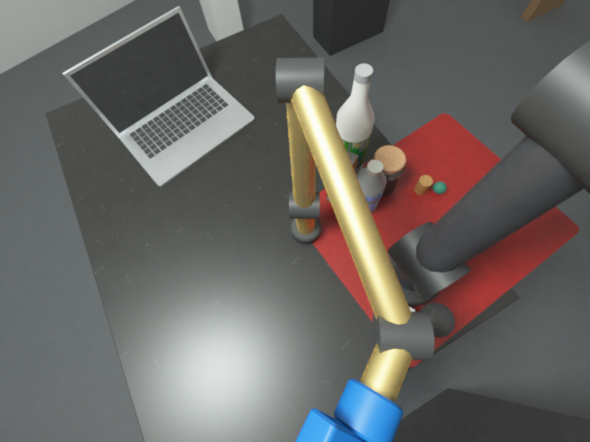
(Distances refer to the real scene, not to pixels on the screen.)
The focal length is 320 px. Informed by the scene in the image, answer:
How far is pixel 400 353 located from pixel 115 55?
87.3 cm

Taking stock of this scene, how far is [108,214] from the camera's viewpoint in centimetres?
81.0

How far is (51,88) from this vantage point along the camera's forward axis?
2230mm

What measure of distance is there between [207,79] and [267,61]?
0.623ft

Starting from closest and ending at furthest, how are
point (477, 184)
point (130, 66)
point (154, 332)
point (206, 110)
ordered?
point (477, 184) < point (154, 332) < point (130, 66) < point (206, 110)

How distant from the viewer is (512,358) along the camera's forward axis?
4.702ft

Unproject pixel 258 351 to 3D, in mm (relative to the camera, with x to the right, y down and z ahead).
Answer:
(-75, 270, 666)

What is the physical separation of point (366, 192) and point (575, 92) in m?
0.41

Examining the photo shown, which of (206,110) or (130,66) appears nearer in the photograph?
(130,66)

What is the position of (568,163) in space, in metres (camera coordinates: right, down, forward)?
(0.241, -0.050, 0.283)

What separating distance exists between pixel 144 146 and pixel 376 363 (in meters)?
0.80

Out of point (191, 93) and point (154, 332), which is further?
point (191, 93)

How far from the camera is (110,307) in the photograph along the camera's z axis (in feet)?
2.35

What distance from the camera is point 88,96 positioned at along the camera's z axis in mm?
783

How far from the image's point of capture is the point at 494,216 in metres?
0.38

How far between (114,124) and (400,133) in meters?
1.57

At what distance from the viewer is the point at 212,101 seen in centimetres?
92.0

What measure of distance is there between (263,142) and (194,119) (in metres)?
0.21

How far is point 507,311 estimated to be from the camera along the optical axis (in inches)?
59.44

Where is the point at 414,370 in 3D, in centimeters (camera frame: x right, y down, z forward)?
(52.9, 66.7, 143.4)

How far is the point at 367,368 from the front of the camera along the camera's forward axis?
1.182 feet

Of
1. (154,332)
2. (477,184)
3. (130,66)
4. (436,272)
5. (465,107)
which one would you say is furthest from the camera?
(465,107)
